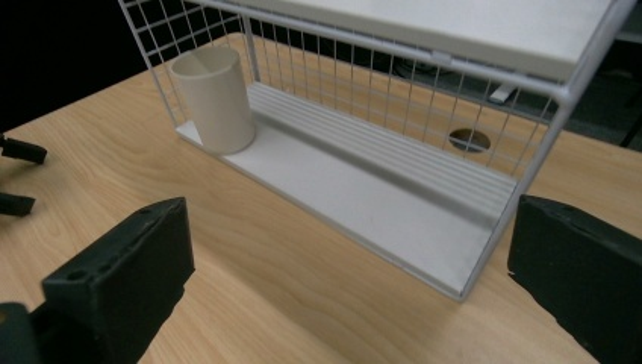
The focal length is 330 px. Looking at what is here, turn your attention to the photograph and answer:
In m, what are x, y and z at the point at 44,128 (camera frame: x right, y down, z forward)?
(-0.401, -0.078, 0.475)

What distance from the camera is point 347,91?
494 mm

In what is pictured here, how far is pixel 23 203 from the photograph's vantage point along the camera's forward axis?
34.6 cm

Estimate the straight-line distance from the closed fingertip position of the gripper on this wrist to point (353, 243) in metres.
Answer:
0.202

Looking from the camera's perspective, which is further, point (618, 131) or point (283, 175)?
point (618, 131)

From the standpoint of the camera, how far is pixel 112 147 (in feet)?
1.416

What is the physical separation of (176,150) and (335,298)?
0.279 metres

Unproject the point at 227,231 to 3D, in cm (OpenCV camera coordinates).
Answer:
(-9.1, 4.9, 32.4)

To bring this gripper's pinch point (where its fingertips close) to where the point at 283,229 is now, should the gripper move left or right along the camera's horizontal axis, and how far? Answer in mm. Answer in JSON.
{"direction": "left", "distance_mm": 44}

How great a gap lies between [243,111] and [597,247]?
34.1 cm

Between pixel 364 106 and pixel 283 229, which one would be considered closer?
pixel 283 229

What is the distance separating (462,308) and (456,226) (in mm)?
71

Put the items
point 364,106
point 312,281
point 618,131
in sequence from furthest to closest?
point 618,131 → point 364,106 → point 312,281

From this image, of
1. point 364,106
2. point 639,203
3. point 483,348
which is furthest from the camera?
point 364,106

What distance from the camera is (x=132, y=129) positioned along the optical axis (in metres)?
0.458

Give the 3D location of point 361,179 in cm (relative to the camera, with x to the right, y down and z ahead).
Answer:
(4.2, -0.2, 34.4)

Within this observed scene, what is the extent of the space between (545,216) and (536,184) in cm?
32.3

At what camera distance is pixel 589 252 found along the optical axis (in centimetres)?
6.6

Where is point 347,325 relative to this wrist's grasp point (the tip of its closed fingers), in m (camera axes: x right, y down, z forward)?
(0.012, 0.105, 0.143)

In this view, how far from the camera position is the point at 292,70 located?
21.62 inches

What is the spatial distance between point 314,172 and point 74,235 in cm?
25.3

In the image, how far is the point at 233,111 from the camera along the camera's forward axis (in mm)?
352

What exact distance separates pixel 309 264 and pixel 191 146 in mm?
234

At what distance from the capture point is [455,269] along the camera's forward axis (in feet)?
0.877

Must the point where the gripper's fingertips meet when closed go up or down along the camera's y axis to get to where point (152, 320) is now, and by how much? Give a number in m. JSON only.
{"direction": "down", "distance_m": 0.023}

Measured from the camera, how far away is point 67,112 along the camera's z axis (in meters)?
0.503

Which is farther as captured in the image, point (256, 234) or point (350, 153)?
point (350, 153)
